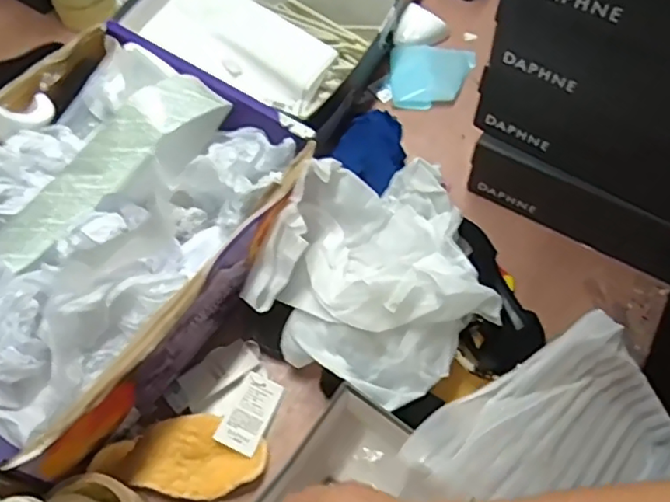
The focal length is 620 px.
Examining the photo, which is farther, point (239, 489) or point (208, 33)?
point (208, 33)

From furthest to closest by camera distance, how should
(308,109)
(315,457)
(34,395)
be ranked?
(308,109) > (315,457) > (34,395)

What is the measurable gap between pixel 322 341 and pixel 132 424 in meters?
0.203

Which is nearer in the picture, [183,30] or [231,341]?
[231,341]

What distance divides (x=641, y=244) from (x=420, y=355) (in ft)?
0.960

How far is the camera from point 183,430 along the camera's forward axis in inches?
23.49

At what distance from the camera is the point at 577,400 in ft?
1.664

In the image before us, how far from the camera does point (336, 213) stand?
629 millimetres

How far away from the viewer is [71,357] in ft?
1.740

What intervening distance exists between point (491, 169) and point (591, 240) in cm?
14.3

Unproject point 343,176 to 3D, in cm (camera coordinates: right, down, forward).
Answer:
(0.8, -7.4, 61.3)

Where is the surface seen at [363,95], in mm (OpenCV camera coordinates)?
(38, -206, 822)

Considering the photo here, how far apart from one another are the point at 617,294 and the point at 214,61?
58.3 cm

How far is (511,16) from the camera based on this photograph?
0.545 m

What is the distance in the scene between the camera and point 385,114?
80.5 cm

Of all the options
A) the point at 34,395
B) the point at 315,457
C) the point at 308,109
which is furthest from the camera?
the point at 308,109

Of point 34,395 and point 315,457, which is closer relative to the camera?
point 34,395

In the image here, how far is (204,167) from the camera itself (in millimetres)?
587

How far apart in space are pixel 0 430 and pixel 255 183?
12.33 inches

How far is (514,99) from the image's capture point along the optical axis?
0.627 m

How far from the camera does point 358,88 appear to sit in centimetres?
81.8

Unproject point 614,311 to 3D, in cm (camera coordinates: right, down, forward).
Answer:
(31.0, 6.7, 68.5)

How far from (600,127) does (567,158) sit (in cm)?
6.3
